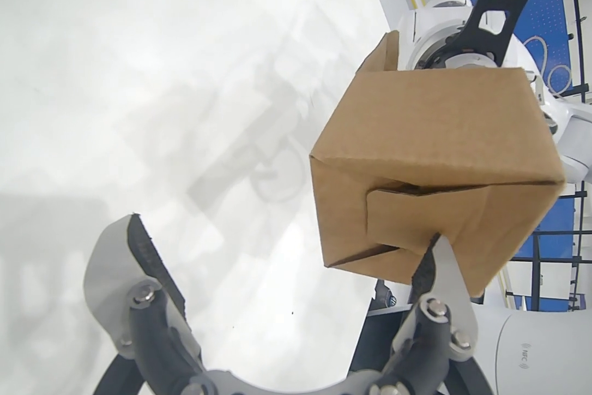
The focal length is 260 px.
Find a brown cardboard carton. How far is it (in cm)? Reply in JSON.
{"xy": [415, 155], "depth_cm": 8.8}
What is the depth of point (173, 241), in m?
0.208
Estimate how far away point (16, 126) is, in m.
0.140
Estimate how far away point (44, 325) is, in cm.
14.8
